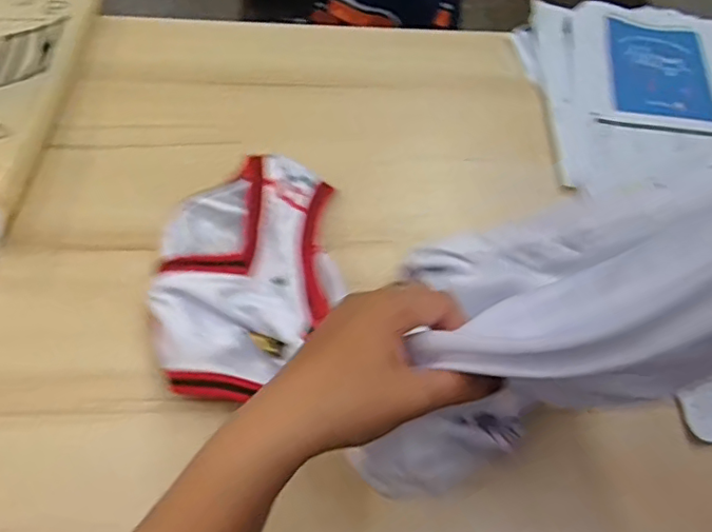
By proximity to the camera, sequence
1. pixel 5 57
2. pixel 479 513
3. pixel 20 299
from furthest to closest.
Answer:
1. pixel 5 57
2. pixel 20 299
3. pixel 479 513

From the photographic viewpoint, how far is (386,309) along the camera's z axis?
0.306 m

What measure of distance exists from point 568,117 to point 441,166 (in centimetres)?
14.9

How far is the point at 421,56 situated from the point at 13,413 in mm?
545

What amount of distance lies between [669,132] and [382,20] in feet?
2.020

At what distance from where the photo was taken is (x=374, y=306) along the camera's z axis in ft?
1.028

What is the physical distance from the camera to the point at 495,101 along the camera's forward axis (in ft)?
2.183

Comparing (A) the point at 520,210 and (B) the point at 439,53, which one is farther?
(B) the point at 439,53

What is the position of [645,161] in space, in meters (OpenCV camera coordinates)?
(0.306, -0.110, 0.634)

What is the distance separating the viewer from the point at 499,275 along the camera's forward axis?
463 millimetres

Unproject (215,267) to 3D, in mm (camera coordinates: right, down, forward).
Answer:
(-120, 1, 514)

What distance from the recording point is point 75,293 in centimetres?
52.0

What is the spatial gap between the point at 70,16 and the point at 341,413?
586 mm

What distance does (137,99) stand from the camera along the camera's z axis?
638mm

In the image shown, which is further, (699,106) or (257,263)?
(699,106)

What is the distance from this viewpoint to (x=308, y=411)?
271mm

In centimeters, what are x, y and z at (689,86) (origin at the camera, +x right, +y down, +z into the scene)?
(38.3, -20.6, 69.0)

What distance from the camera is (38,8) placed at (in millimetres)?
653

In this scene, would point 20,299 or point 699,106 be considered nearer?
point 20,299

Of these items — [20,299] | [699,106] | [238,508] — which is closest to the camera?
[238,508]

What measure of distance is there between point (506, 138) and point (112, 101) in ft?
1.376

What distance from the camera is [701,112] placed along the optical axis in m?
0.670
